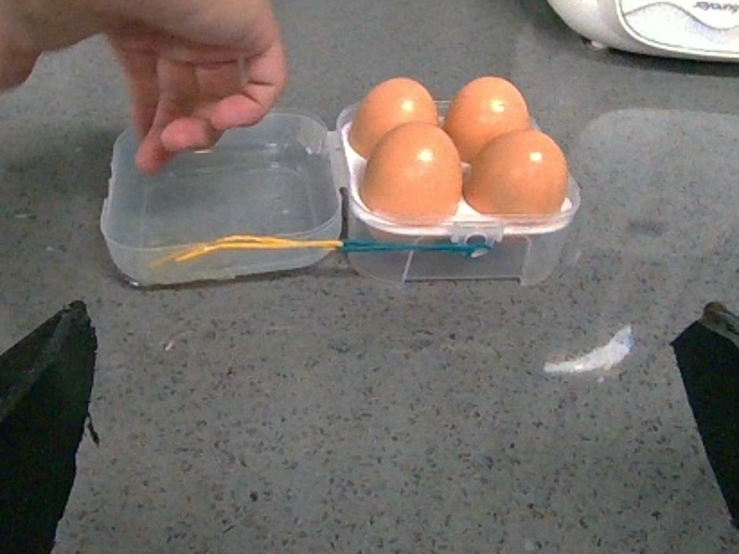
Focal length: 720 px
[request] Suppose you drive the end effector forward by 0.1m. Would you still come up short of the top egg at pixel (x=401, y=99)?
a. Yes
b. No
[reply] a. Yes
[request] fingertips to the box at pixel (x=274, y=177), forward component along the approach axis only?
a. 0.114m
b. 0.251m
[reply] b. 0.251m
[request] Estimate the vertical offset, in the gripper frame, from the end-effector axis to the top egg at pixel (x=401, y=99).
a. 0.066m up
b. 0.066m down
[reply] b. 0.066m down
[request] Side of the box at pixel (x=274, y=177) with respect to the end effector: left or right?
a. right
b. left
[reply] b. left
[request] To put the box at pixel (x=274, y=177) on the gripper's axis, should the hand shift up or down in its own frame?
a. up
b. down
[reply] b. down
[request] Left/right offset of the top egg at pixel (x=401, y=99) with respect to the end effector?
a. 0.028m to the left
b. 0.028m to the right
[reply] b. 0.028m to the right
